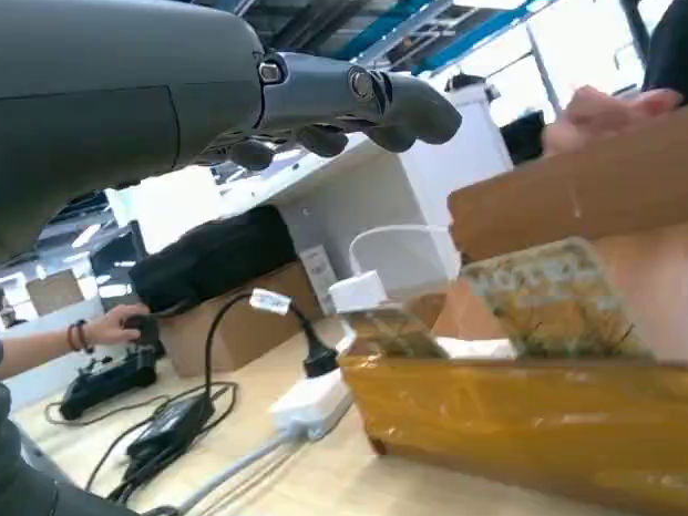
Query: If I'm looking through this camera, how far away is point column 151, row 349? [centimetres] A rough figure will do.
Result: 101 cm
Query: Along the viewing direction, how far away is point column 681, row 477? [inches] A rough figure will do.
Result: 7 in
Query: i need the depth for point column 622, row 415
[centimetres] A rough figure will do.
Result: 18 cm
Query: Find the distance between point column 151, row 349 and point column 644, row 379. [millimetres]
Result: 1004 mm
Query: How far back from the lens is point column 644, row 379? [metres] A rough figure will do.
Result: 0.17 m
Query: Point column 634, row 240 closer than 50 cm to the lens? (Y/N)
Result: Y
